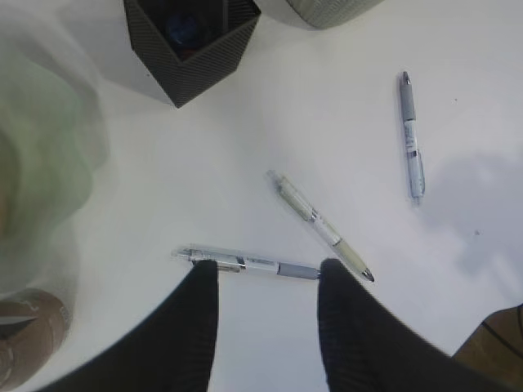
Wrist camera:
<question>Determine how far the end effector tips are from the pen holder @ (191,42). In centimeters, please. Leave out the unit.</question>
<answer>30.6</answer>
